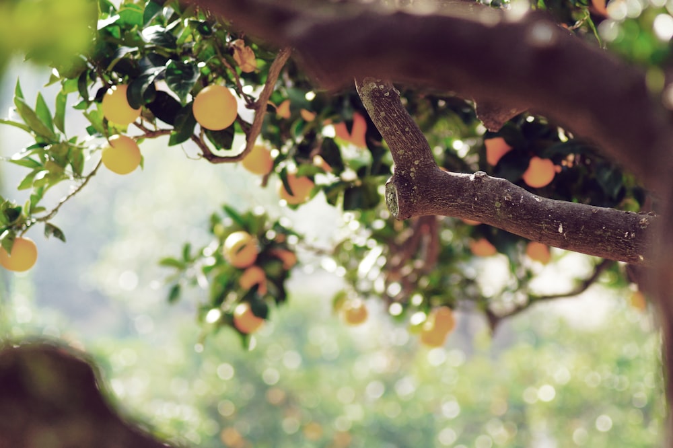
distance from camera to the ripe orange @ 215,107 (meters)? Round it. 1.47 m
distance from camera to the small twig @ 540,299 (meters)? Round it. 2.23 m
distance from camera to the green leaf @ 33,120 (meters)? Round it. 1.59 m
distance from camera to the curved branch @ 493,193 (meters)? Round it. 1.34 m
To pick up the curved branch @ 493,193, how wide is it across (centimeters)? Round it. 6 cm
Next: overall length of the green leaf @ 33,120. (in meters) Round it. 0.09 m
